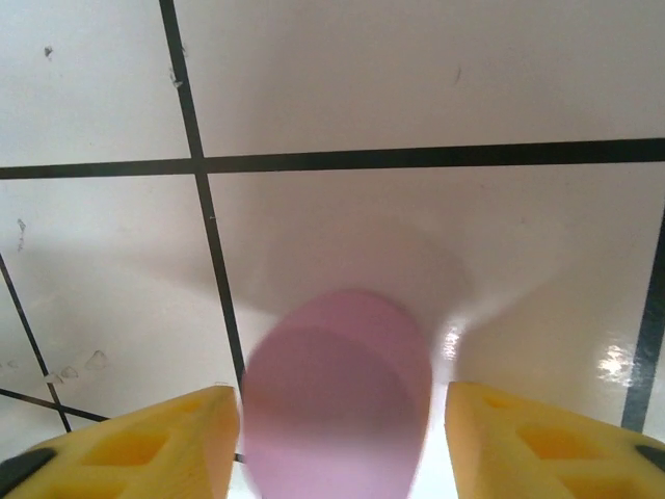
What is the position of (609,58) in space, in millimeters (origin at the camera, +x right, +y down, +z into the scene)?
(45, -32, 66)

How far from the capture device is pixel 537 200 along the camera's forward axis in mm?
78

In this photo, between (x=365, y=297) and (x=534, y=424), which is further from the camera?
(x=365, y=297)

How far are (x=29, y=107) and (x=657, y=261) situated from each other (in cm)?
15.9

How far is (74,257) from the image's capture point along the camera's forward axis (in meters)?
0.134

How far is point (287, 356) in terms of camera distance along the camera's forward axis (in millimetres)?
91

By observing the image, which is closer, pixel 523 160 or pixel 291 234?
pixel 523 160

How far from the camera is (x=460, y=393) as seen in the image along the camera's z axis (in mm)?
84

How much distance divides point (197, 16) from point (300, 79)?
2.8cm

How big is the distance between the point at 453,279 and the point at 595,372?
1.39 inches

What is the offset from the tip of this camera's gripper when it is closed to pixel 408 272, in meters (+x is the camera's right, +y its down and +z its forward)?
(0.015, -0.030, 0.000)

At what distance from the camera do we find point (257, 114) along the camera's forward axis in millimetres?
92

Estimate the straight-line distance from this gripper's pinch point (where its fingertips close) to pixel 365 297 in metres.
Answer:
0.025

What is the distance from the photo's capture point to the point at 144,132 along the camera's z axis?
10.6cm

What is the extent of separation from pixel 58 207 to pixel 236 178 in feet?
0.226

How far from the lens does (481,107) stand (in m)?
0.076

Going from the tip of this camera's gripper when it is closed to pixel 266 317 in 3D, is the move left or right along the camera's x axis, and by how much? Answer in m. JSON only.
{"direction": "left", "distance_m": 0.020}

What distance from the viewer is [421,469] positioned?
113mm

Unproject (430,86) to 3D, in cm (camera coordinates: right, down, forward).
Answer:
(1.9, -3.2, 7.8)

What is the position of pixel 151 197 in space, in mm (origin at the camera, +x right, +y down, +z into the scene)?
(-50, -16, 113)

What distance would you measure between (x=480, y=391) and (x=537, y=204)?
0.127ft

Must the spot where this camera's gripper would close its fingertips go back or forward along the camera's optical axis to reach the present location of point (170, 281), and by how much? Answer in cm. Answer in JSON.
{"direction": "forward", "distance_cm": 2.9}

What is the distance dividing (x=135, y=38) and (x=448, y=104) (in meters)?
0.075

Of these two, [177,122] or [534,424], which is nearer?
[534,424]

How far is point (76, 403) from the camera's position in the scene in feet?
0.554
